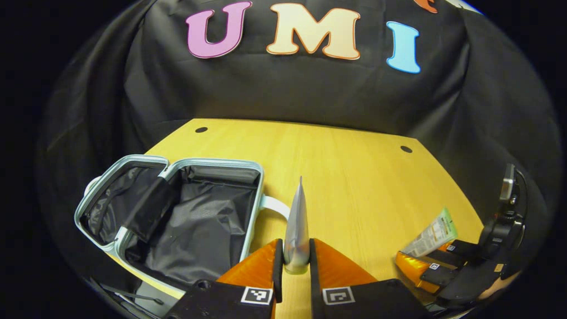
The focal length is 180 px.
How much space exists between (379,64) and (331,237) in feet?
2.242

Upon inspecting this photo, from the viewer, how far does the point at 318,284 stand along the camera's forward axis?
0.068 metres

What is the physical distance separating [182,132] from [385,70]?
2.867 ft

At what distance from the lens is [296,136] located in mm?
632

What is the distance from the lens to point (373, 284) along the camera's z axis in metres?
0.057

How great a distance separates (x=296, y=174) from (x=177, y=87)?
71.9 cm

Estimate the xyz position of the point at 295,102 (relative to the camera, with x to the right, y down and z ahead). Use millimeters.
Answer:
(46, -258, 671)

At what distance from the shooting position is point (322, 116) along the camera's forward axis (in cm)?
69.6

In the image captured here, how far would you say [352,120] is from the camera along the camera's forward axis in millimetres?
686

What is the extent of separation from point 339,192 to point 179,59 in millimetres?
863

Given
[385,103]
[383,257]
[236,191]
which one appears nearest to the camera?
[383,257]

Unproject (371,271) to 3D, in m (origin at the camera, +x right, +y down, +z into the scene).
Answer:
(0.144, 0.214, 0.214)

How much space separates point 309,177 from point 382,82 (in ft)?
1.724

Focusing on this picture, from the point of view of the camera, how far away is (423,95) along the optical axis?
53.5 cm

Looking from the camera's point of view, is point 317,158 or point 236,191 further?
point 317,158

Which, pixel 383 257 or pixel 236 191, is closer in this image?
pixel 383 257

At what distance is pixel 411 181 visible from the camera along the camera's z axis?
423 millimetres

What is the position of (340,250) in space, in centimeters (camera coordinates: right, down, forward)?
(9.7, 18.0, 25.9)

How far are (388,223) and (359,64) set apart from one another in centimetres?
60.9

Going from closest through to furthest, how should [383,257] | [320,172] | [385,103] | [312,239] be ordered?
[312,239]
[383,257]
[320,172]
[385,103]

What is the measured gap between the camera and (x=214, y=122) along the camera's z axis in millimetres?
745

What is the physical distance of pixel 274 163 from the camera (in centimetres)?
49.1

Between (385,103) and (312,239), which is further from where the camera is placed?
(385,103)
